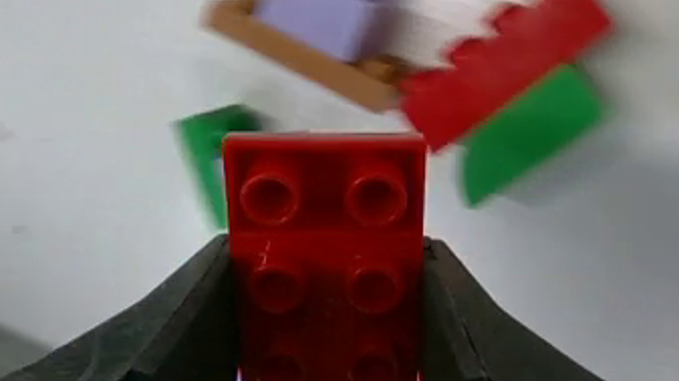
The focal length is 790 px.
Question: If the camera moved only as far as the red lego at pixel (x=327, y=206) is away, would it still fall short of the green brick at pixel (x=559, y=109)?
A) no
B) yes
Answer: B)

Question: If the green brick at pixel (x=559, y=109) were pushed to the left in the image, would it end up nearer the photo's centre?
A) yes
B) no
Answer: A)

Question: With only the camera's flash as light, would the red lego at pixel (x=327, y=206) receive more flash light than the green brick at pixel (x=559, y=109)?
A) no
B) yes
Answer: B)

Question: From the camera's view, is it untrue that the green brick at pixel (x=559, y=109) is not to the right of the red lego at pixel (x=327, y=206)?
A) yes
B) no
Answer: A)

